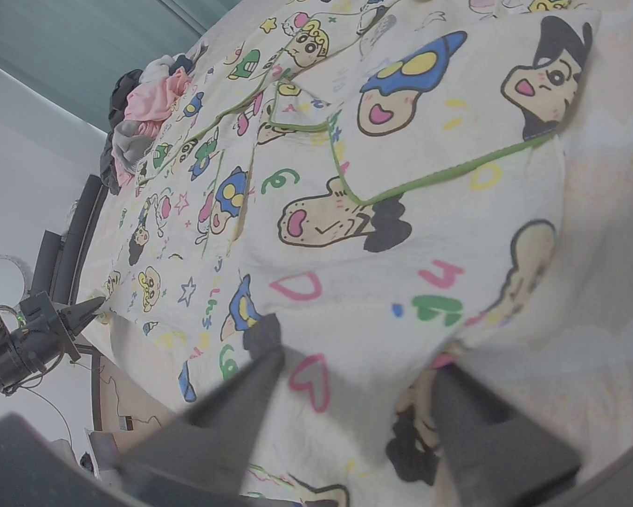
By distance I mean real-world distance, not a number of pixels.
Measured point to point, point (x=550, y=173) and point (x=251, y=246) are 13.7 cm apart.
Relative to the camera, point (x=550, y=173) sits at a depth of 5.8 cm.
Straight-line distance, point (x=427, y=173) to point (x=457, y=203): 1.6 cm.
